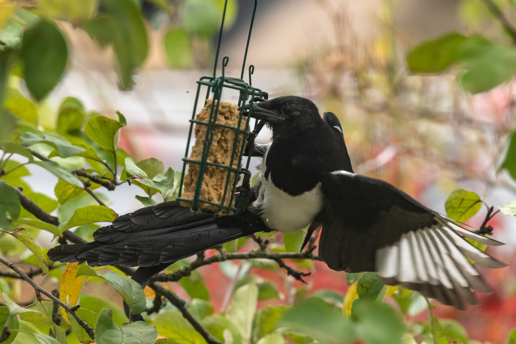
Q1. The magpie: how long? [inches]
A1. 17.7 inches

